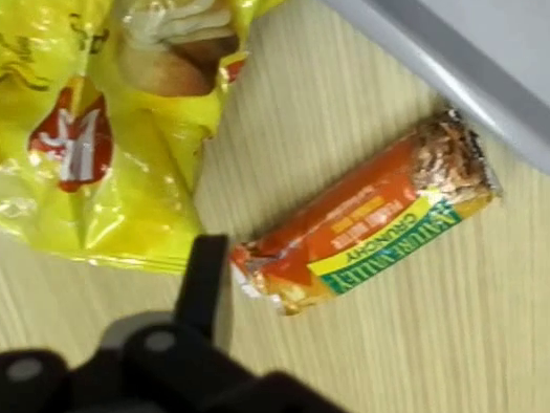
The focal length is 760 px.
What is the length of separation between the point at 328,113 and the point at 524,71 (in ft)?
0.27

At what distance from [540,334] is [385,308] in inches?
3.23

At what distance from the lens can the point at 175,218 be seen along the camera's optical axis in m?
0.30

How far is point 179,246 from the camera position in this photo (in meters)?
0.30

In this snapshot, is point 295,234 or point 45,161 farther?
point 295,234

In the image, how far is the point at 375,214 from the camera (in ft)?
1.06

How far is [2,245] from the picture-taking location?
1.196ft

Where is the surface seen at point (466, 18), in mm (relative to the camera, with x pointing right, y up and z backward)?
(76, 75, -299)

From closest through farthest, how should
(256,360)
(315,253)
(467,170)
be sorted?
(467,170)
(315,253)
(256,360)

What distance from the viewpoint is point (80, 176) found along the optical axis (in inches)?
11.31

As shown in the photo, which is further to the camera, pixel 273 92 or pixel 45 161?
pixel 273 92

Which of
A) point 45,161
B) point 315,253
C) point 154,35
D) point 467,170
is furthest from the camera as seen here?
point 315,253

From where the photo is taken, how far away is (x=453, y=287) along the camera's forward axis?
1.227 ft

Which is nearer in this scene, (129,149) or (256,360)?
(129,149)

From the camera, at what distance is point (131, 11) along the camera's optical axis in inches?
10.32

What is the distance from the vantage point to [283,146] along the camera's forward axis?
1.095 ft

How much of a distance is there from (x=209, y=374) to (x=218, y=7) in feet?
0.59

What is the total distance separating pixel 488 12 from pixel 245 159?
0.12 metres

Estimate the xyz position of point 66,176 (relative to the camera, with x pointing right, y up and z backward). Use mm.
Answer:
(-77, 11, -285)

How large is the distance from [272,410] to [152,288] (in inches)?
11.53

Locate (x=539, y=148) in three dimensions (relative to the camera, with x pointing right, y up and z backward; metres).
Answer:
(0.109, 0.024, -0.312)

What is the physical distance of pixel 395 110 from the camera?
0.32m

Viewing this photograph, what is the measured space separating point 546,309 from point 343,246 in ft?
0.40
